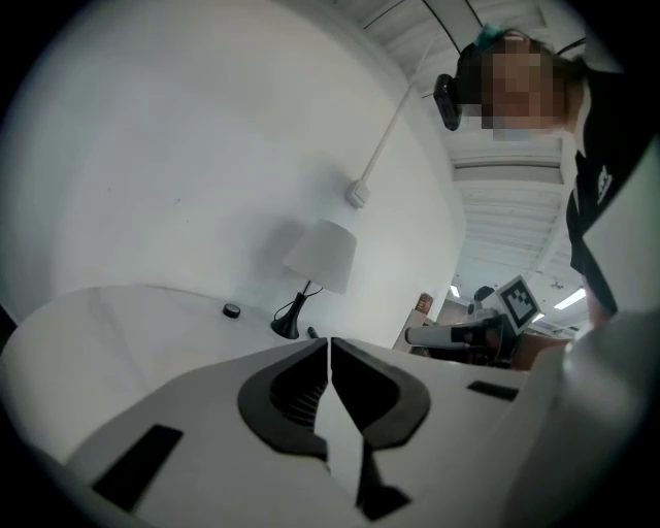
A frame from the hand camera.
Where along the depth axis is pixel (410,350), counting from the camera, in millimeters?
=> 1039 millimeters
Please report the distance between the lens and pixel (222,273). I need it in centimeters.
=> 43.1 centimeters
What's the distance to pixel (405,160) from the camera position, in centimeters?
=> 81.1 centimeters
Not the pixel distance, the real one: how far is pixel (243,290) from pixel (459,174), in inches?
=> 86.8 inches
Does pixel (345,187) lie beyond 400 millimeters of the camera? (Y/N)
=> Y
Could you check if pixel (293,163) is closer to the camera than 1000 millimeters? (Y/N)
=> Y
